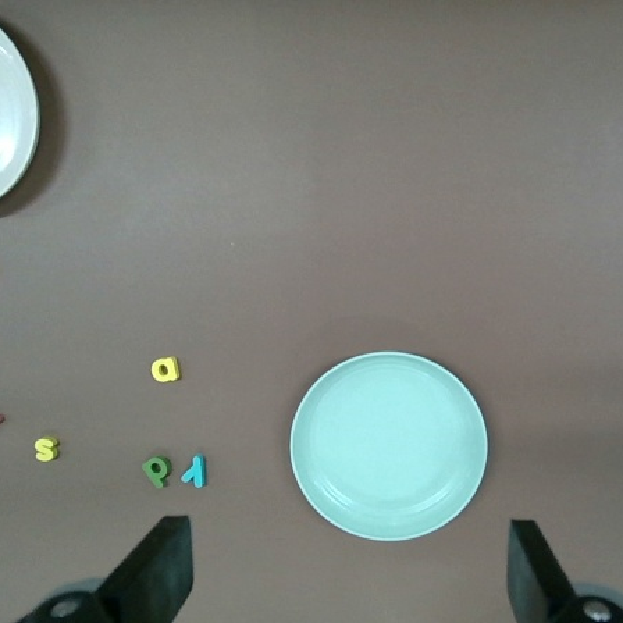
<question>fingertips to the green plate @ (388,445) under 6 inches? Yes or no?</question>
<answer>no</answer>
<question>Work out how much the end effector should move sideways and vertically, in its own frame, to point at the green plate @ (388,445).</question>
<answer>right 0.5 inches and down 3.9 inches</answer>
